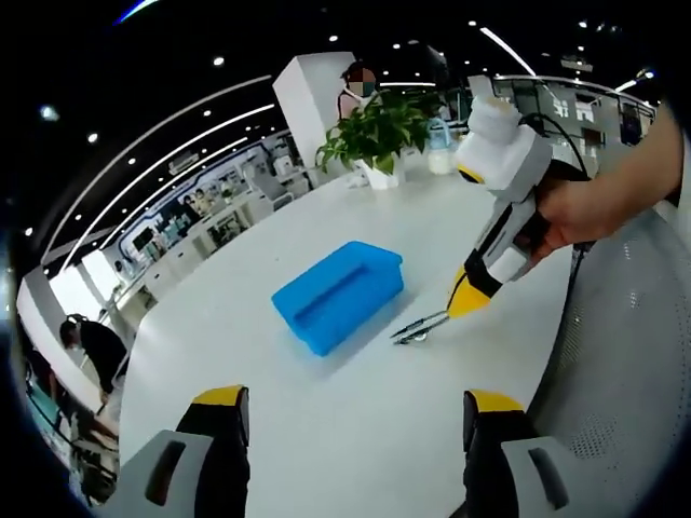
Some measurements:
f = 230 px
1. Can you tell how far pixel (x=366, y=166) is from the camera? A rough figure will do.
I'd say 74cm.
2. Measure the straight-line distance from pixel (x=366, y=166) to pixel (x=501, y=257). A rough figure will do.
Somewhere around 71cm.
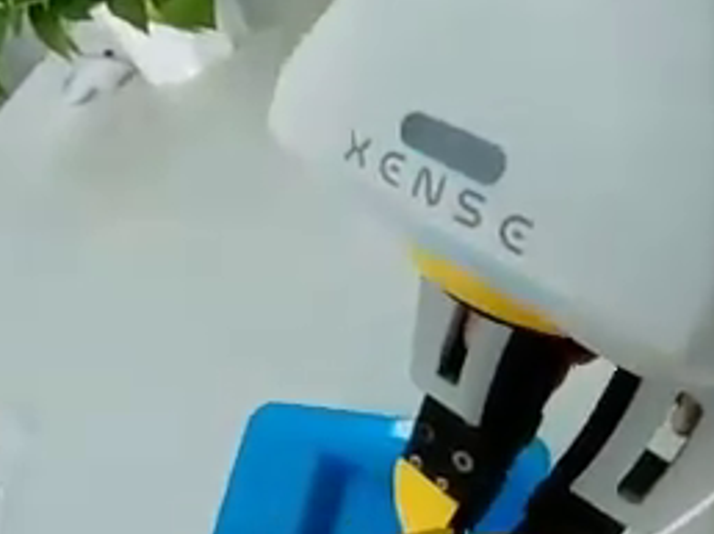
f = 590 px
3. Can you tell how far pixel (x=441, y=203) is from the camera? A rough figure will do.
I'd say 4cm.
4. Measure the straight-line distance from pixel (x=391, y=170) to pixel (x=358, y=305). A rough figure will do.
Somewhere around 28cm.
